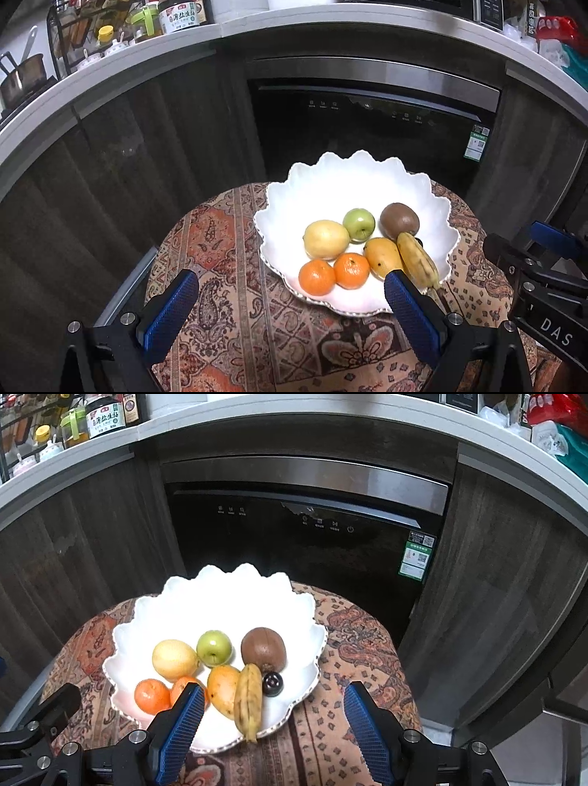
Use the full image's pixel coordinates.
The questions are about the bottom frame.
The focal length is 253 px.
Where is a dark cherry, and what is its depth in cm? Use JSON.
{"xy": [271, 683], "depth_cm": 28.6}
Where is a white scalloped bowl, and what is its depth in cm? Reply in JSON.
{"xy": [229, 591], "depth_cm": 39.3}
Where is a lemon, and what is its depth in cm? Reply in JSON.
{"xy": [174, 659], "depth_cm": 29.0}
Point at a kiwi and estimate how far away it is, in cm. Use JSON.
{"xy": [262, 650], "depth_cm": 29.6}
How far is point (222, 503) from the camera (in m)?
0.479
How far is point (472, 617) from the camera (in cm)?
36.5
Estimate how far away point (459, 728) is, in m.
0.585
